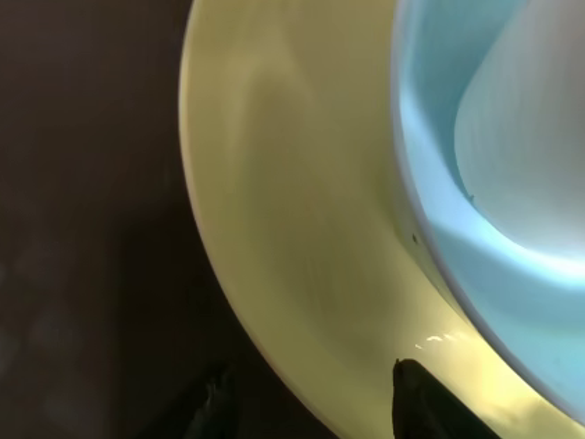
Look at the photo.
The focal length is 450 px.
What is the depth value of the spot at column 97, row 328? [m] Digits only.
0.110

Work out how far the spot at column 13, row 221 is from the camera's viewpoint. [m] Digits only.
0.112

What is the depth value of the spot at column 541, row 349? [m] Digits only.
0.100

